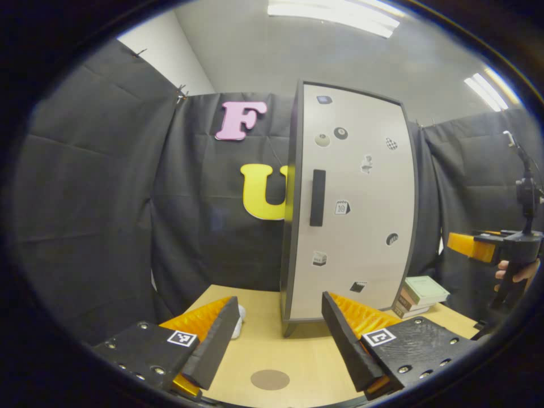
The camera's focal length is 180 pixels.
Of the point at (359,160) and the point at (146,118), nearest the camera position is the point at (359,160).
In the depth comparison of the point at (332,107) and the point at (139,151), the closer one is the point at (332,107).
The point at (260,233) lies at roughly 0.957 metres from the camera.
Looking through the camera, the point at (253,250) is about 0.955 metres away.
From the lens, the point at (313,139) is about 0.481 metres away.
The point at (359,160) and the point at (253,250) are 0.741 metres apart.
